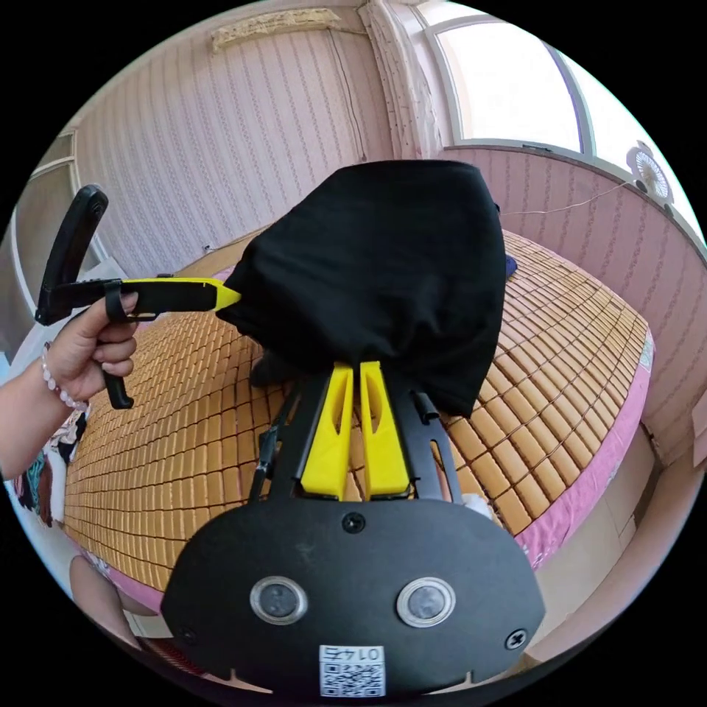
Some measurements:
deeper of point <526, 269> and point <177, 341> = point <177, 341>
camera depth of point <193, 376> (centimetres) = 31.3
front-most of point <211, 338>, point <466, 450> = point <466, 450>
